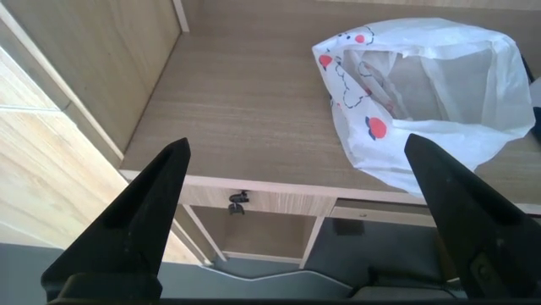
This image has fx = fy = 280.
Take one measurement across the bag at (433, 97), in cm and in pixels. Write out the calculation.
Actual span ≈ 28.4 cm
Edge pixels: (335, 126), (526, 71)
Apparent span = √((526 − 335)² + (126 − 71)²) = 199 px
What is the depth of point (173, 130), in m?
0.419
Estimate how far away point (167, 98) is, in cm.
45.5
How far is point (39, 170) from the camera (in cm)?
42.1
